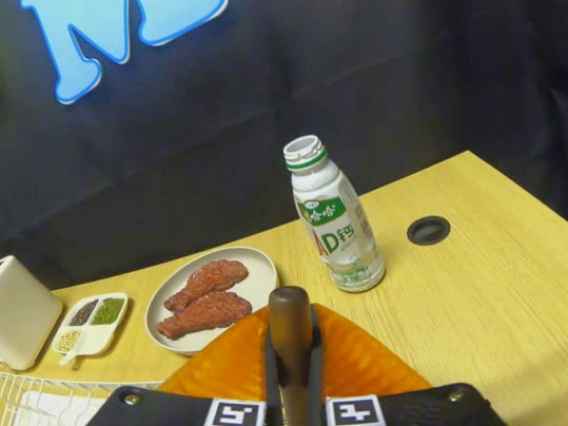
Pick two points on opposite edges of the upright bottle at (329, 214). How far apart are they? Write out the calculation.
Actual size ≈ 5.7 cm
Opposite edges: (305, 227), (358, 201)
Size in the image = sqrt((358 - 305)^2 + (227 - 201)^2) = 59 px
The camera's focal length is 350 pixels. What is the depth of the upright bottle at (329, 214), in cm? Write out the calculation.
Depth = focal length * actual size / size in the image = 350 * 5.7 / 59 = 33.8 cm
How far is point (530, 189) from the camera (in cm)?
63.1
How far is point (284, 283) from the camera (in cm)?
42.3
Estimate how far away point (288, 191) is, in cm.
57.3
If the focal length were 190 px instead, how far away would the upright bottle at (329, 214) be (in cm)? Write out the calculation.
Depth = focal length * actual size / size in the image = 190 * 5.7 / 59 = 18.4 cm
